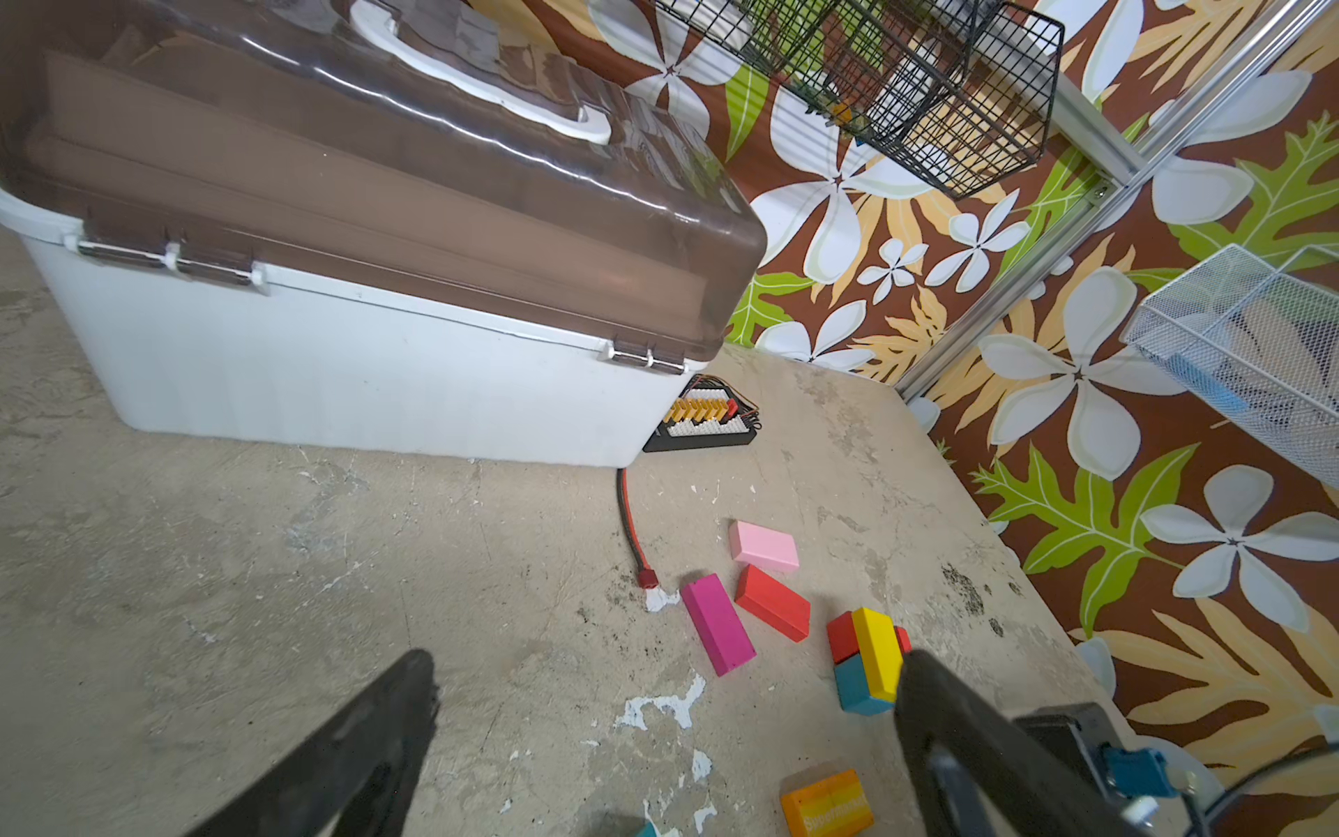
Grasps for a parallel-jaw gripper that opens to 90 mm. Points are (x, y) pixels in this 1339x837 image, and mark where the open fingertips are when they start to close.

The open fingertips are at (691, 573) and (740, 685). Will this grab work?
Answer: Yes

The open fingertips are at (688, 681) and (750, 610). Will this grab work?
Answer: No

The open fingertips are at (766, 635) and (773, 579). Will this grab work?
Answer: Yes

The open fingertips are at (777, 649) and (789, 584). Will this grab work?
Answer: Yes

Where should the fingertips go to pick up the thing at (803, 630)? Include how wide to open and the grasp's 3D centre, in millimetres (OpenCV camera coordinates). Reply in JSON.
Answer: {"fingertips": [[727, 566], [815, 633]], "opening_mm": 87, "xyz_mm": [86, 143, 385]}

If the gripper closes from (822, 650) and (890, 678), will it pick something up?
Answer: Yes

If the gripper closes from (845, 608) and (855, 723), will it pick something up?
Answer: Yes

